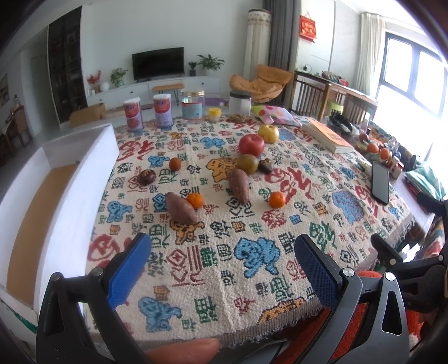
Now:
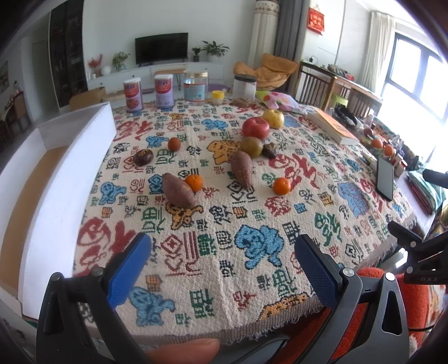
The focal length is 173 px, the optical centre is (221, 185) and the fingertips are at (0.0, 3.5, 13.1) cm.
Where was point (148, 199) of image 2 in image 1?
[153, 216]
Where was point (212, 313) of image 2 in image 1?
[216, 318]
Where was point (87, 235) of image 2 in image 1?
[97, 251]
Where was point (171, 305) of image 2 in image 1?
[178, 312]
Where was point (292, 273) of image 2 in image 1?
[288, 280]
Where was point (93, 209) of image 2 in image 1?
[101, 227]
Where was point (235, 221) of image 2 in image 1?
[234, 235]
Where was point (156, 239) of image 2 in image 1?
[162, 253]
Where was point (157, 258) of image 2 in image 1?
[164, 270]
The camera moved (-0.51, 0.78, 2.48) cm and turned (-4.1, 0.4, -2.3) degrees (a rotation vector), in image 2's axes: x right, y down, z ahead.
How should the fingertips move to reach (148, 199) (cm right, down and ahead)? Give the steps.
In image 1: (153, 216)
Lens distortion: small
With the camera's turn undone = (153, 216) rotated by (4.1, -0.4, 2.3) degrees = (151, 201)
Parallax in x = 151 - 148 = 3 px, too small to triangulate
Depth by eye ~ 28.0 cm
Right of the camera ~ -12.7 cm
Down from the camera ~ 2.4 cm
From the fingertips = (right, down, depth) - fingertips = (-12.7, 2.4, 28.0) - (0.0, 3.5, 13.1) = (-12.7, -1.1, 14.9) cm
Between the fingers? no
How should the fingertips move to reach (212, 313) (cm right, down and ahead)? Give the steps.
In image 1: (216, 318)
Lens distortion: too large to triangulate
Depth by eye ~ 16.9 cm
Right of the camera ~ -1.1 cm
Down from the camera ~ 15.6 cm
From the fingertips = (right, down, depth) - fingertips = (-1.1, 15.6, 16.9) - (0.0, 3.5, 13.1) = (-1.1, 12.1, 3.8) cm
Between the fingers? no
